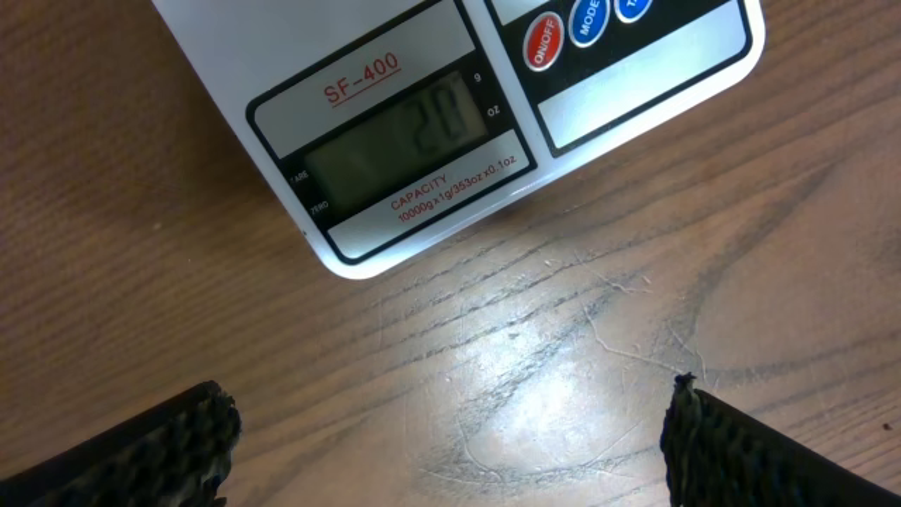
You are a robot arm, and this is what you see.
I'm curious how long the display at (368, 162) is. Looks like 5.2 cm.
Judging from the image, how far is the scale at (411, 107) from the display at (368, 162)? 2.1 cm or so.
need width of the display at (368, 162) My estimate is 2.1 cm.
